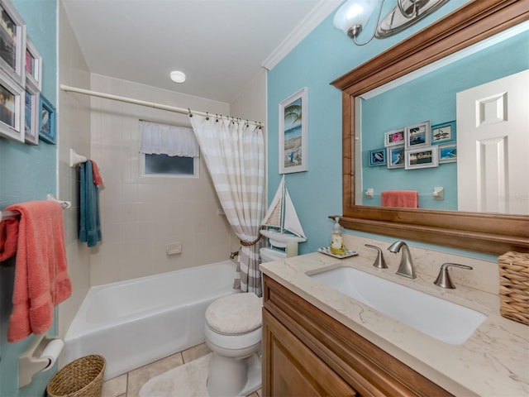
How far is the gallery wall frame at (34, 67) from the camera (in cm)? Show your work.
Edge pixels: (27, 37), (40, 91)
Actual span ~ 25.1 cm
Span in pixels = sqrt((40 - 27)**2 + (91 - 37)**2) = 56 px
Focal length ~ 200 px
Depth = focal length * actual span / span in pixels = 200 * 25.1 / 56 = 89.6 cm
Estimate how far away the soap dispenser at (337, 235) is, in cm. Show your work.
Edge pixels: (337, 215), (337, 255)
Actual span ~ 21.5 cm
Span in pixels = 255 - 215 = 40 px
Depth = focal length * actual span / span in pixels = 200 * 21.5 / 40 = 107.5 cm
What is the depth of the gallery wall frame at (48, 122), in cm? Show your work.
Edge pixels: (47, 99), (47, 143)
Actual span ~ 22.9 cm
Span in pixels = 143 - 99 = 44 px
Depth = focal length * actual span / span in pixels = 200 * 22.9 / 44 = 104.1 cm
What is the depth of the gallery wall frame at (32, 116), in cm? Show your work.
Edge pixels: (32, 89), (31, 144)
Actual span ~ 24.0 cm
Span in pixels = sqrt((32 - 31)**2 + (144 - 89)**2) = 55 px
Depth = focal length * actual span / span in pixels = 200 * 24.0 / 55 = 87.3 cm
